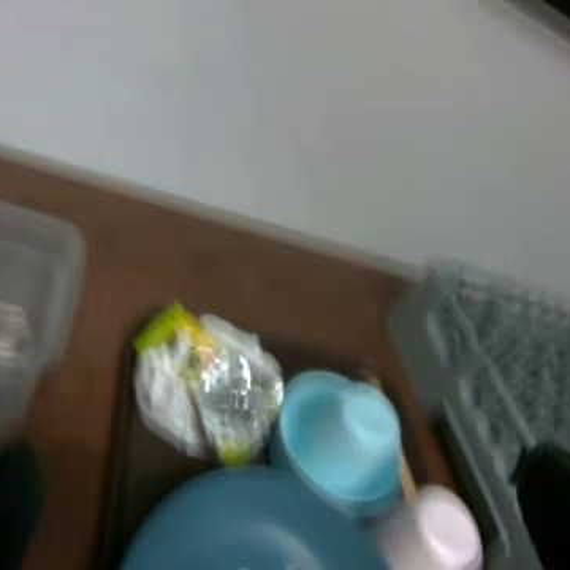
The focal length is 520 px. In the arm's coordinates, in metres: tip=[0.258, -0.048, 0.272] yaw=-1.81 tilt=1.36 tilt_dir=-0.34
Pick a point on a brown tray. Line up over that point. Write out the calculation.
Brown tray: pixel (151, 467)
Going straight down, the gripper lands: below the picture
Gap right in the picture ≈ 0.035 m
Gap up in the picture ≈ 0.158 m
Picture right, in the arm's axes = (cos(yaw), sin(yaw)) = (cos(-1.81), sin(-1.81)) = (-0.237, -0.972)
Picture up, in the arm's axes = (-sin(yaw), cos(yaw)) = (0.972, -0.237)
Move = gap right · picture right + gap up · picture up = 0.035 · (-0.237, -0.972) + 0.158 · (0.972, -0.237) = (0.145, -0.071) m
Goal = tip + move = (0.258, -0.048) + (0.145, -0.071) = (0.403, -0.119) m
Length of the move = √(0.145² + (-0.071)²) = 0.161 m
Lined up before moving (within 0.02 m)? 0.161 ≥ 0.02, so no
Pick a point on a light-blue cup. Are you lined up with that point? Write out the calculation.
Light-blue cup: pixel (336, 442)
Going straight down, the gripper lands: below the picture
Gap right in the picture ≈ 0.160 m
Gap up in the picture ≈ 0.182 m
Picture right, in the arm's axes = (cos(yaw), sin(yaw)) = (cos(-1.81), sin(-1.81)) = (-0.237, -0.972)
Picture up, in the arm's axes = (-sin(yaw), cos(yaw)) = (0.972, -0.237)
Move = gap right · picture right + gap up · picture up = 0.160 · (-0.237, -0.972) + 0.182 · (0.972, -0.237) = (0.139, -0.199) m
Goal = tip + move = (0.258, -0.048) + (0.139, -0.199) = (0.397, -0.247) m
Length of the move = √(0.139² + (-0.199)²) = 0.243 m
Lined up (within 0.02 m)? 0.243 ≥ 0.02, so no
